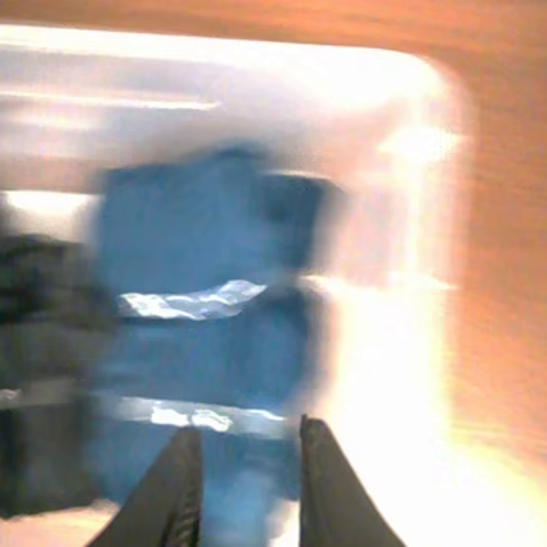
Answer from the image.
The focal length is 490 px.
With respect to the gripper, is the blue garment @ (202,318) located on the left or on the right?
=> Left, no doubt.
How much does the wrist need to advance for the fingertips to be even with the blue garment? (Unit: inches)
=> 5.7 inches ahead.
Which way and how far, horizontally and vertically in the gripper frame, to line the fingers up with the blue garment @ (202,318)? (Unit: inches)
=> The gripper should go 0.6 inches left and 2.1 inches down.
